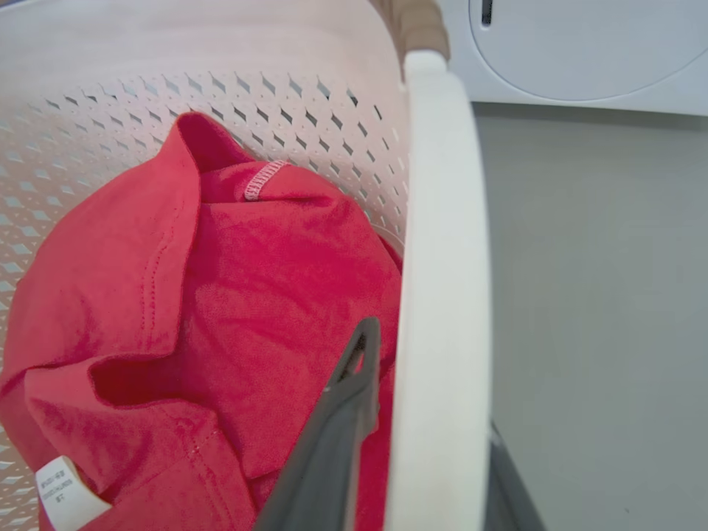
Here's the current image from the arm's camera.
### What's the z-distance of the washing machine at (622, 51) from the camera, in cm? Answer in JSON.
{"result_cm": 14.2}

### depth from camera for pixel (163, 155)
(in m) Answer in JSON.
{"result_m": 0.158}

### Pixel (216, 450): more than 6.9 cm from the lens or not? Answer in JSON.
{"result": true}

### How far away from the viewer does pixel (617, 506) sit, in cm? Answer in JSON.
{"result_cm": 13.6}

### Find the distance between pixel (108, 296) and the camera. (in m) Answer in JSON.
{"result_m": 0.146}

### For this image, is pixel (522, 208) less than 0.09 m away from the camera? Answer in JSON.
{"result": false}

